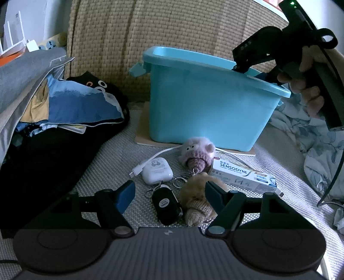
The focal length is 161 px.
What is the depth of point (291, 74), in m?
0.16
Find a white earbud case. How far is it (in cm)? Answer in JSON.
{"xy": [157, 170], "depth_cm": 21.8}
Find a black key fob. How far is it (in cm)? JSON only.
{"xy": [165, 204], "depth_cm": 17.7}
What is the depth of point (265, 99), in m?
0.23
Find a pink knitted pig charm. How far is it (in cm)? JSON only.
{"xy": [197, 154], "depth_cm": 22.7}
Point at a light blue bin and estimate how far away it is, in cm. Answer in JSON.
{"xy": [206, 103], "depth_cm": 23.9}
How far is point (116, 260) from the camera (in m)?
0.04
